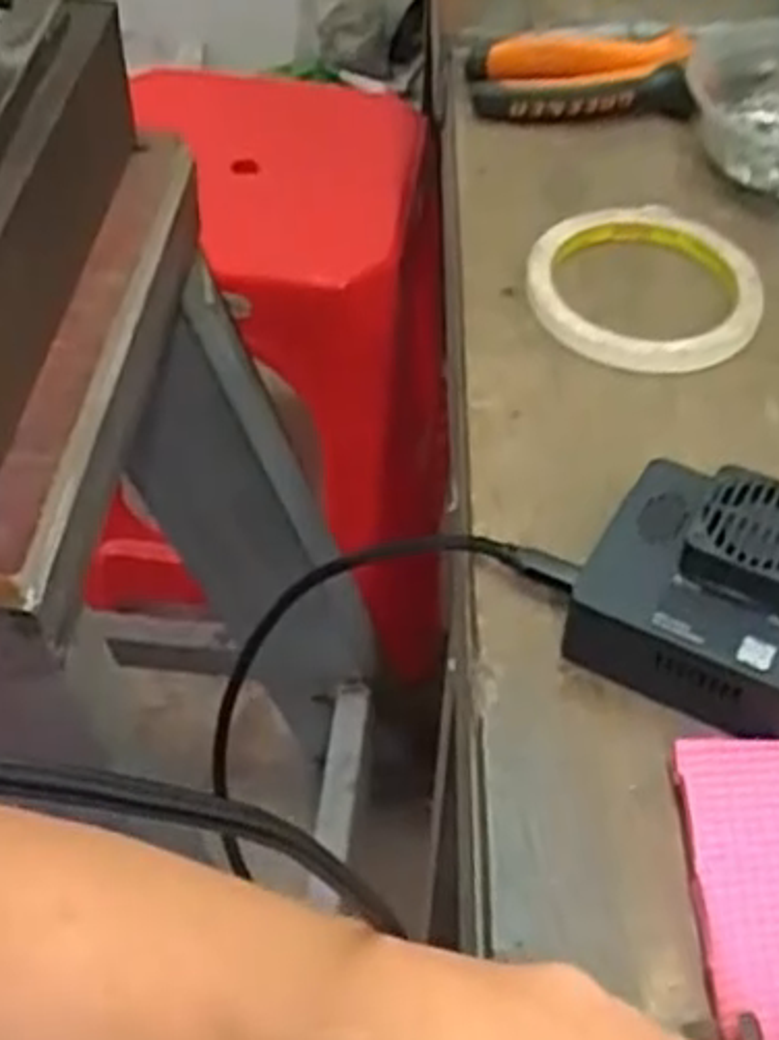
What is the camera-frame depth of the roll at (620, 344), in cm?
53.9
